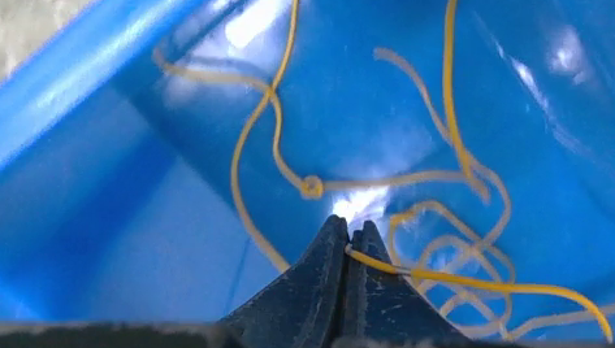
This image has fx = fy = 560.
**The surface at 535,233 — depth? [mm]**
roughly 241mm

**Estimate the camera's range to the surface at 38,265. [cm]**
roughly 14.5cm

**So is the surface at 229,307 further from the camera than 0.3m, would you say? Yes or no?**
no

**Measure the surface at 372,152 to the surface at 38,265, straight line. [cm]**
roughly 12.9cm

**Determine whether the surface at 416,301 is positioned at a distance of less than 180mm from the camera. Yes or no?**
yes

